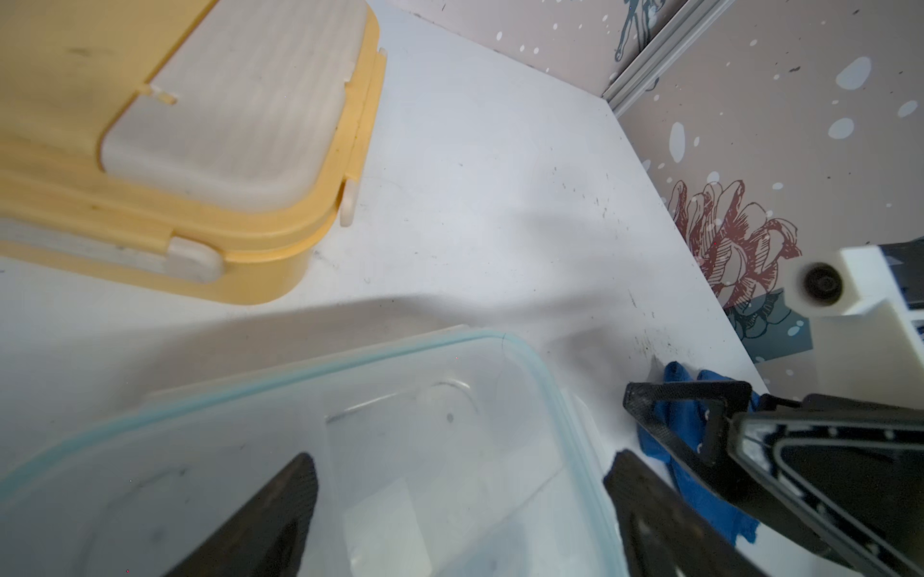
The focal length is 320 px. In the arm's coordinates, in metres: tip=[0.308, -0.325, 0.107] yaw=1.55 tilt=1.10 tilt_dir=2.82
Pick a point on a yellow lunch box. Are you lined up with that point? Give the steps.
Yellow lunch box: pixel (200, 125)
Going straight down, the gripper lands at: (366, 476)
Offset right in the image ≈ -0.096 m
Offset up in the image ≈ 0.092 m
Image right, in the arm's axes = (cos(yaw), sin(yaw)) = (cos(1.55), sin(1.55)) = (0.021, 1.000)
Image up, in the arm's axes = (-sin(yaw), cos(yaw)) = (-1.000, 0.021)
Move = offset right · image right + offset up · image up = -0.096 · (0.021, 1.000) + 0.092 · (-1.000, 0.021) = (-0.094, -0.094) m
Target = tip + move = (0.308, -0.325) + (-0.094, -0.094) = (0.214, -0.419) m
Distance to move = √((-0.094)² + (-0.094)²) = 0.133 m
Lined up (within 0.02 m)? 0.133 ≥ 0.02, so no
